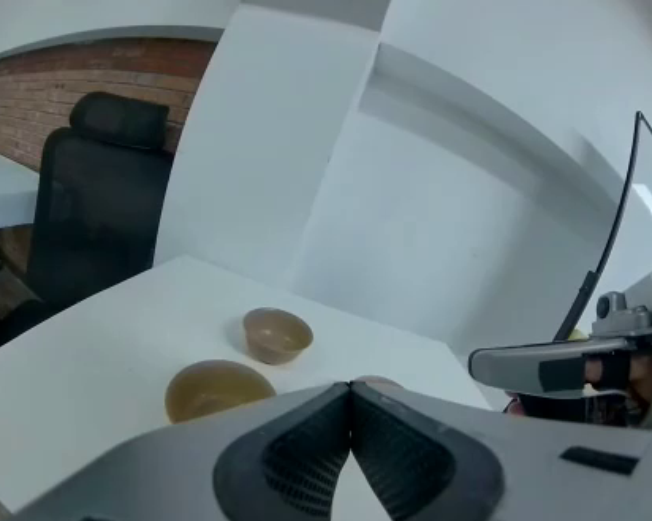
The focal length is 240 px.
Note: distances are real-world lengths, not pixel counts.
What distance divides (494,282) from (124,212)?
1311 millimetres

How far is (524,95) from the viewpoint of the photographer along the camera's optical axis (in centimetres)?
48.6

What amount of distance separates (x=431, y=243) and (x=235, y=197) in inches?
24.43

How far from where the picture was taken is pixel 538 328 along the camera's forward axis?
31.63 inches

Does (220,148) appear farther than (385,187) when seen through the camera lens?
No

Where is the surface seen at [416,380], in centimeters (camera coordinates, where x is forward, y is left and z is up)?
(43.3, -18.3, -24.6)

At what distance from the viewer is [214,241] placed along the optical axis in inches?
24.22

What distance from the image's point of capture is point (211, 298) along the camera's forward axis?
46.4 cm

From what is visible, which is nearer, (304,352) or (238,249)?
(304,352)

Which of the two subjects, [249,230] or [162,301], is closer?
[162,301]

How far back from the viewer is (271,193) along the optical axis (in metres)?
0.579

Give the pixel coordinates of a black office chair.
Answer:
(94, 214)

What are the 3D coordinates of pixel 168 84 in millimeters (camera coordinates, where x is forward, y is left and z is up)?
(701, 597, 659)

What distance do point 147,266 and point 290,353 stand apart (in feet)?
2.185

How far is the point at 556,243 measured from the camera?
721 millimetres

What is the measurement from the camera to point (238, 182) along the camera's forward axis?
22.80 inches

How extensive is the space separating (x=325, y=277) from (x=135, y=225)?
25.81 inches

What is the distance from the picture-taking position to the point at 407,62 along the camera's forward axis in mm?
536
